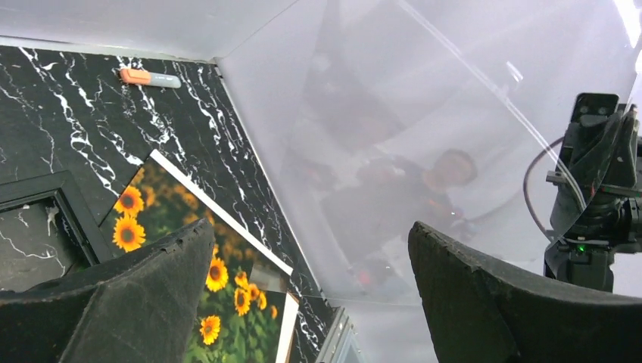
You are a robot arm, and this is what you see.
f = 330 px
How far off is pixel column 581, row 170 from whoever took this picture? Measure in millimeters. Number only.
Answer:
349
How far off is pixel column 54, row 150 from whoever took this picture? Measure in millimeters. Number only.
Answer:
402
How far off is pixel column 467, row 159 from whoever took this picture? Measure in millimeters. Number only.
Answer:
685
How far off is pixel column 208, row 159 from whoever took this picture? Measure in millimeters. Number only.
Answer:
641
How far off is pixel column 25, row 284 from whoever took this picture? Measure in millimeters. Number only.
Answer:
335
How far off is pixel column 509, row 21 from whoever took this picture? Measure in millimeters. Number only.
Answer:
592
